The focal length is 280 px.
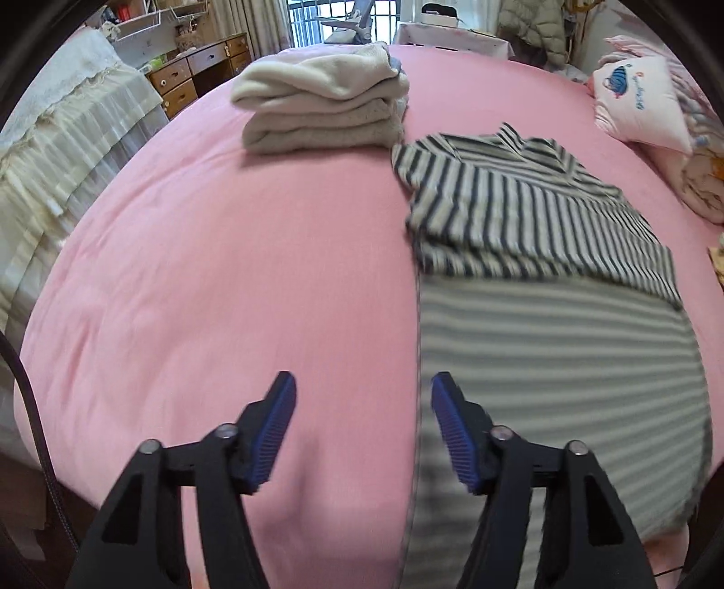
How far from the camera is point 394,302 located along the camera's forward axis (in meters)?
0.212

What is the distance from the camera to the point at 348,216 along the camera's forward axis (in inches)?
10.24

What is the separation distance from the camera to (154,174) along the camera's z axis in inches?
13.30

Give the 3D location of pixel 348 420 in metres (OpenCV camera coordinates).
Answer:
(-0.008, 0.073, 0.170)

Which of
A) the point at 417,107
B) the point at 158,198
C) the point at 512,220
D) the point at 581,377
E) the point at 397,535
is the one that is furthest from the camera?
the point at 417,107

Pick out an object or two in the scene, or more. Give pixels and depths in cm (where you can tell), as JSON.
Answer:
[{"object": "dark-and-cream striped shirt", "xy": [534, 281], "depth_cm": 21.5}, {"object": "white-draped bed", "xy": [59, 154]}]

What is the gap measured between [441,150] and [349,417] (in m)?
0.334

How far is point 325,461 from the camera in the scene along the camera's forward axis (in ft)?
0.516

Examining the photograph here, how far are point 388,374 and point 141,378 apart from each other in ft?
0.691

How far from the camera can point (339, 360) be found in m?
0.191

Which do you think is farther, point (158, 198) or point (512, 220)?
point (158, 198)

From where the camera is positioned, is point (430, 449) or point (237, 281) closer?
point (430, 449)

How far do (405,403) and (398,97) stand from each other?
0.356 metres

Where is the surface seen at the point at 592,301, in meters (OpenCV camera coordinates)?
(0.226, -0.007, 0.203)

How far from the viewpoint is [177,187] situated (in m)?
0.312

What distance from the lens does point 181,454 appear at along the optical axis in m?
0.065

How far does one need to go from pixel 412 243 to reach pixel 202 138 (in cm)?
44.9

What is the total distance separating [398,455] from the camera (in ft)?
0.517
